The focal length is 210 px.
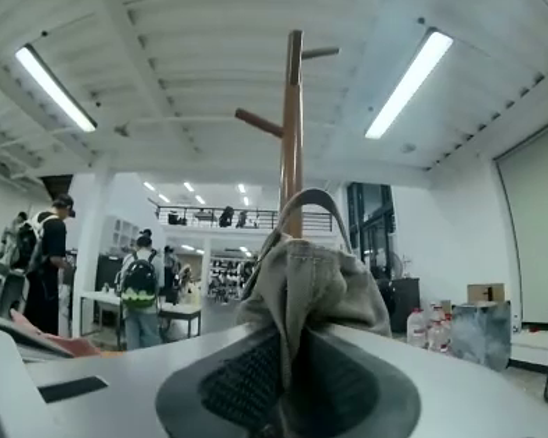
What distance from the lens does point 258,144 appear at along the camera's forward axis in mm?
3162

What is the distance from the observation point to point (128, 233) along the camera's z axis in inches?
206.14

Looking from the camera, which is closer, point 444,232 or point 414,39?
point 414,39

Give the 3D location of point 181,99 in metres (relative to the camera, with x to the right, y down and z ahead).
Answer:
(-1.146, -1.443, 2.277)

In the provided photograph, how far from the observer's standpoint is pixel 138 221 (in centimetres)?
567.0

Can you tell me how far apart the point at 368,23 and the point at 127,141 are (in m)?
3.74

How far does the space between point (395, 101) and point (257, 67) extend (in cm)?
138.7

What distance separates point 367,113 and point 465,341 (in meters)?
3.12

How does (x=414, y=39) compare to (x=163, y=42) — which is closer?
(x=414, y=39)

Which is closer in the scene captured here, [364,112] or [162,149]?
[364,112]

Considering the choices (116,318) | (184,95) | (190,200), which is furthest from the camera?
(190,200)

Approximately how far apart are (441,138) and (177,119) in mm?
3695

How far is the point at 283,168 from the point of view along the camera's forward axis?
30.6 cm

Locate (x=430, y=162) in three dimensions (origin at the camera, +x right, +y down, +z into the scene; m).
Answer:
(2.861, -1.038, 3.204)

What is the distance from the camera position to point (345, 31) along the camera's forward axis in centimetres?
137.4

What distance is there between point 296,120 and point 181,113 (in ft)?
9.26

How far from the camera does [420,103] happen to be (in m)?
2.00

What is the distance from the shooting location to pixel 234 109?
245.2 cm

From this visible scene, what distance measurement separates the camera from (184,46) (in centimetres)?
159.0

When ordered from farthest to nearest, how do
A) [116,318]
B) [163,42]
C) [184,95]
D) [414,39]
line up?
[116,318], [184,95], [163,42], [414,39]

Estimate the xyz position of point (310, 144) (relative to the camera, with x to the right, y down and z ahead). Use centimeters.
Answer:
(55.0, -115.4, 309.8)

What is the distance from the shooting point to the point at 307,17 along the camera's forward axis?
1303 millimetres

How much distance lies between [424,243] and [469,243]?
43.76 inches
